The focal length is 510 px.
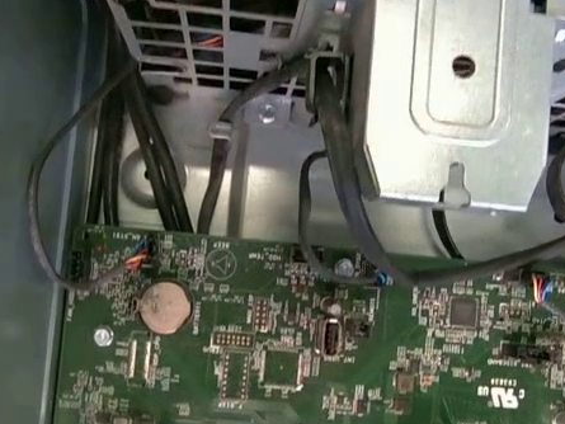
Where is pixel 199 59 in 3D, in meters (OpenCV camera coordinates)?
(-0.031, -0.056, 0.189)

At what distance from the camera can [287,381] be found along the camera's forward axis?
0.201 metres

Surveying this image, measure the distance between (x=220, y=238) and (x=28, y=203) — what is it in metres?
0.075

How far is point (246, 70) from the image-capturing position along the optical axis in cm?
19.6

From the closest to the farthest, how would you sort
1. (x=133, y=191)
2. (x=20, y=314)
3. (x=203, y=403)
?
1. (x=20, y=314)
2. (x=203, y=403)
3. (x=133, y=191)

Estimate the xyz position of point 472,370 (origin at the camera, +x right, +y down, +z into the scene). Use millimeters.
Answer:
(80, 66, 210)

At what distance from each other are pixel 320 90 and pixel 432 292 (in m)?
0.107

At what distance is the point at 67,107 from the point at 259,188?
0.084 m

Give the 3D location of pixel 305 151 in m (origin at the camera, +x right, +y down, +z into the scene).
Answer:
(0.010, -0.026, 0.226)

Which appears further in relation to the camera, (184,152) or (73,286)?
(184,152)

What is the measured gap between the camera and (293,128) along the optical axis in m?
0.227

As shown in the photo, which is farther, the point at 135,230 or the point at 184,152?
the point at 184,152

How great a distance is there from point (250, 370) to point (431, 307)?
3.12 inches

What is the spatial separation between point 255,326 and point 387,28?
122 mm

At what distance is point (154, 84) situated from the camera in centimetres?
21.6

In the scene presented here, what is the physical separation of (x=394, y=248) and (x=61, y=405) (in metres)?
0.154

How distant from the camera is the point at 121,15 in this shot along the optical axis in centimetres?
15.9

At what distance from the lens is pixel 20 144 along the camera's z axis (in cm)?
15.1

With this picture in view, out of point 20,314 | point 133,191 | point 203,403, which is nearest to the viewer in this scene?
point 20,314

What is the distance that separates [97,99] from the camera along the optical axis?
185mm

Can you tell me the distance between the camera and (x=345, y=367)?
20.4cm

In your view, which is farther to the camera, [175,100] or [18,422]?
[175,100]

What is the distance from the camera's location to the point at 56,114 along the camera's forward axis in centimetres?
17.7
